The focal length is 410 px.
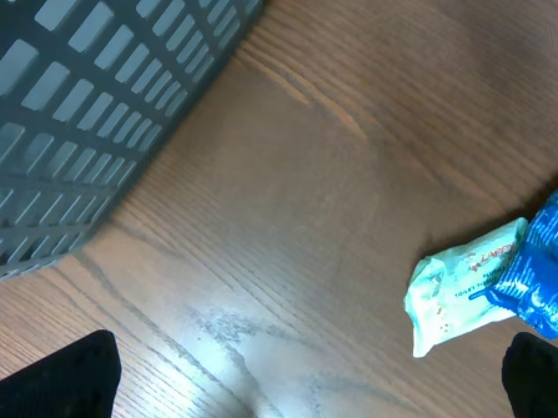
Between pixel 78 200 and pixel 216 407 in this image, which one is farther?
pixel 216 407

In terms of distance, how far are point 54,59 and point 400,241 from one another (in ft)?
0.940

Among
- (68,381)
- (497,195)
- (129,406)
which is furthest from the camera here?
(129,406)

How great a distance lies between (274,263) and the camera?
1.221 ft

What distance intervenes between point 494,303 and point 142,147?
0.311 metres

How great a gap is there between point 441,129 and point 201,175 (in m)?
0.225

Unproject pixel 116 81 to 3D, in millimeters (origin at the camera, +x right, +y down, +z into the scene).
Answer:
(-95, -74, 244)

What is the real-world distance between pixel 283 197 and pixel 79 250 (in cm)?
20.0

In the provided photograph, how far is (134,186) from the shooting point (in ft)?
1.292

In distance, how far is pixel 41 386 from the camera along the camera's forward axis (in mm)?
75

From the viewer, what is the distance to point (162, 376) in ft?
1.244

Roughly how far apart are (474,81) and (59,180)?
34.5 cm

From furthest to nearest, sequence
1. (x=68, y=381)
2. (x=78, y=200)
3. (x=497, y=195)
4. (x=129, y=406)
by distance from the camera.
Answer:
(x=129, y=406)
(x=497, y=195)
(x=78, y=200)
(x=68, y=381)

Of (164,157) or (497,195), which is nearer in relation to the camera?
(497,195)

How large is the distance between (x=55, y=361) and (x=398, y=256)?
1.036ft

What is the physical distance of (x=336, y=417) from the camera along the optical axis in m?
0.356

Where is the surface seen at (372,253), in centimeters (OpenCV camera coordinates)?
(8.5, 4.1, 36.1)

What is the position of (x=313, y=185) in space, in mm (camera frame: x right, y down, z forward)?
(32, -22, 372)

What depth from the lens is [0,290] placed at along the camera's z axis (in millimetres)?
405

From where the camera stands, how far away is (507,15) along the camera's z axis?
359 millimetres

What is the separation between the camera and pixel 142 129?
31.9 cm

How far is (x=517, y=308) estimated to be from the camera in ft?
0.977
